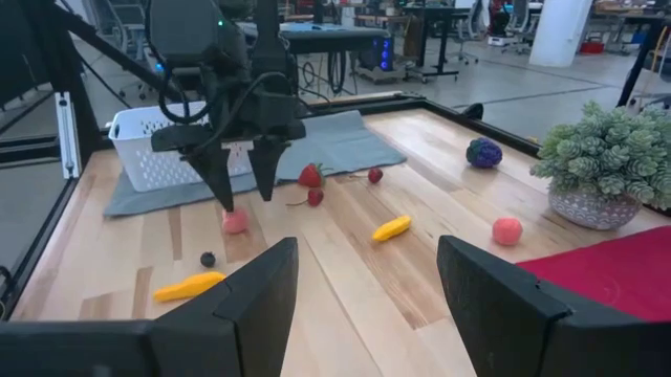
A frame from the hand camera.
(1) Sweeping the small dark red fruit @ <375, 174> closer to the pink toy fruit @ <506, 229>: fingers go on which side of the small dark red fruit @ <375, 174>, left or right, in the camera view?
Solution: left
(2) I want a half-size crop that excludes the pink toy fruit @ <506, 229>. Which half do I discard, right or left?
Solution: right
